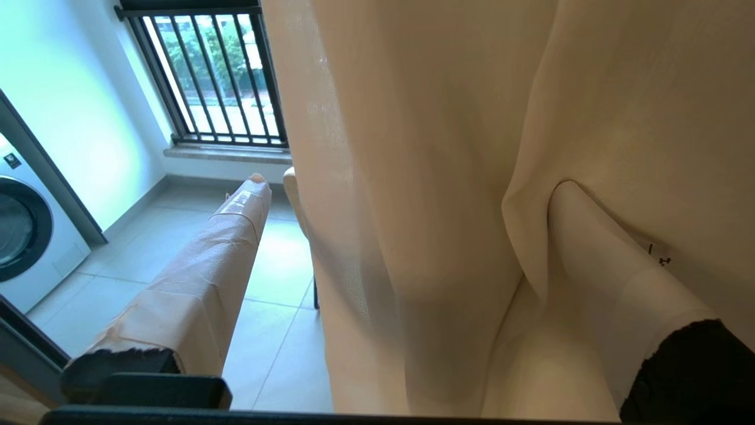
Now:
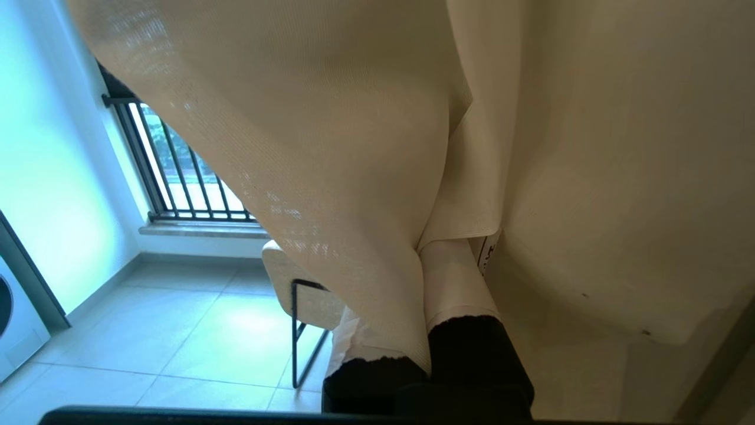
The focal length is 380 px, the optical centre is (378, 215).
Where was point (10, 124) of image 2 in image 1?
[25, 37]
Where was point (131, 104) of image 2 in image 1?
[145, 18]
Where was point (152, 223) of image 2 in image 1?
[176, 145]
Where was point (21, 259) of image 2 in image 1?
[55, 178]
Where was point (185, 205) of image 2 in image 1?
[207, 128]
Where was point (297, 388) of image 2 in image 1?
[317, 309]
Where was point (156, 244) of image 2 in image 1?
[181, 167]
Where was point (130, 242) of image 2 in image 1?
[155, 164]
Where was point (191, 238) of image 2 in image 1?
[214, 161]
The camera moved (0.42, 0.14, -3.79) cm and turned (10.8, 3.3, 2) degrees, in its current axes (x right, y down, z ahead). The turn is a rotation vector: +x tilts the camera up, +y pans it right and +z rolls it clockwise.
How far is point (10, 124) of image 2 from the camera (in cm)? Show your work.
In image 1: (25, 37)
Lens distortion: small
Without the rotation = (25, 37) rotated by (-10.8, -3.3, -2) degrees = (3, 123)
Disparity in x = 3 - 10 = -7 px, too small to triangulate
Depth ~ 182.7 cm
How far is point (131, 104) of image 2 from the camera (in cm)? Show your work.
In image 1: (145, 18)
Lens distortion: small
Without the rotation = (145, 18) rotated by (-10.8, -3.3, -2) degrees = (127, 104)
Disparity in x = 127 - 131 = -4 px, too small to triangulate
Depth ~ 218.2 cm
